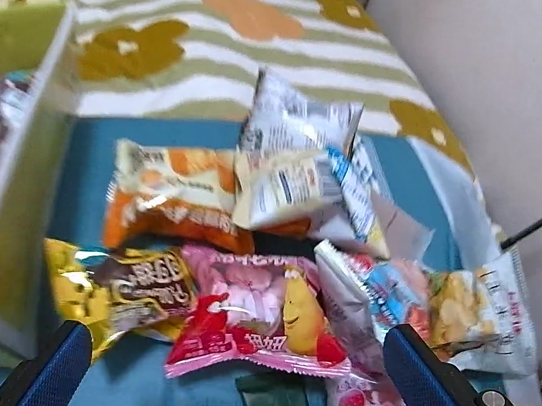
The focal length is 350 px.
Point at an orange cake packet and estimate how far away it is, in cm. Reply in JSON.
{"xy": [165, 191], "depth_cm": 24.9}
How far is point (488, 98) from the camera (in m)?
0.72
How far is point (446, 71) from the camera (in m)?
0.86
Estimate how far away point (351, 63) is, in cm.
82.6
